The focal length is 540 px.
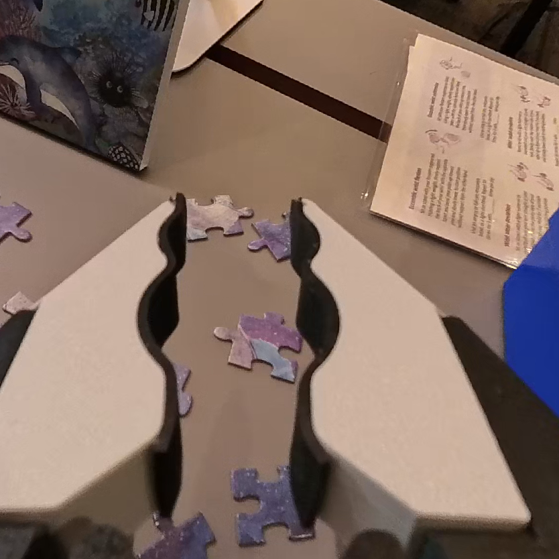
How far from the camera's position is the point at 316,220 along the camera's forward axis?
0.398 ft

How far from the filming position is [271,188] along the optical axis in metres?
0.314

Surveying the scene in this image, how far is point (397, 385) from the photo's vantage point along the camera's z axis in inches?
3.23

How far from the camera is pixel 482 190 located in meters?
0.352

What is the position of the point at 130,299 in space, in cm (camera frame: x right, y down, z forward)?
(-2.7, 0.3, 9.5)

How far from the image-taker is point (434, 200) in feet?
1.103

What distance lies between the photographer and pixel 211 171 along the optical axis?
310 millimetres

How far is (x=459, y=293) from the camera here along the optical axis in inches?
11.92

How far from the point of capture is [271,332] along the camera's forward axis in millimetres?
261

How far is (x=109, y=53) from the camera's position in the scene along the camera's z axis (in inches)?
10.34
